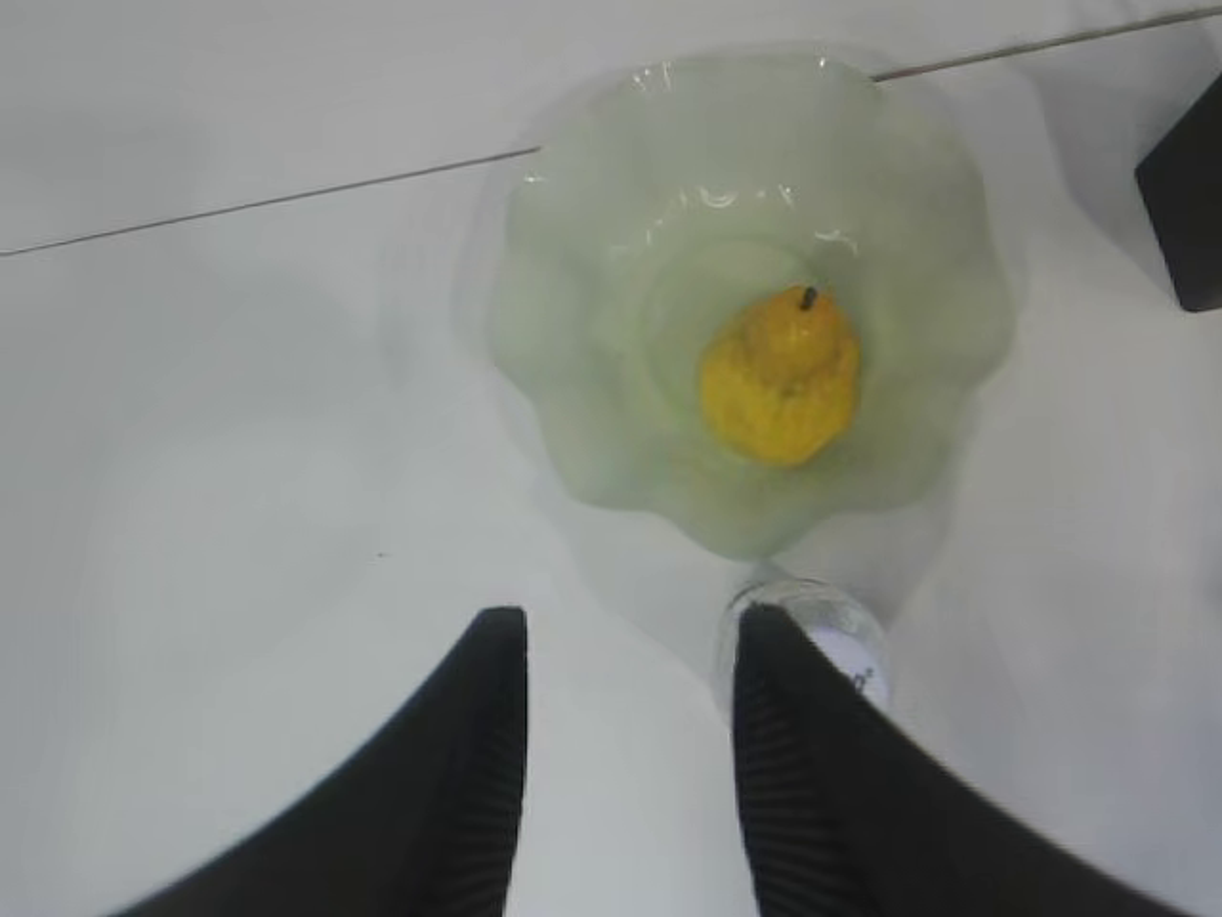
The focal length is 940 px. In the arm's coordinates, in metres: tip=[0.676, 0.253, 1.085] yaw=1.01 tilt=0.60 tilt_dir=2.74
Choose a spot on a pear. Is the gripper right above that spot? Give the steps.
Pear: pixel (779, 375)
Where the gripper would land: (693, 650)
Offset right in the image ~ 0.038 m
Offset up in the image ~ 0.105 m
Image right, in the arm's axes = (cos(yaw), sin(yaw)) = (cos(1.01), sin(1.01)) = (0.532, 0.847)
Image up, in the arm's axes = (-sin(yaw), cos(yaw)) = (-0.847, 0.532)
Move = offset right * image right + offset up * image up = 0.038 * (0.532, 0.847) + 0.105 * (-0.847, 0.532) = (-0.069, 0.088) m
Target = tip + move = (0.676, 0.253) + (-0.069, 0.088) = (0.607, 0.341) m
Distance to move = sqrt((-0.069)**2 + 0.088**2) = 0.112 m
Lined up (within 0.02 m)? 0.112 >= 0.02, so no
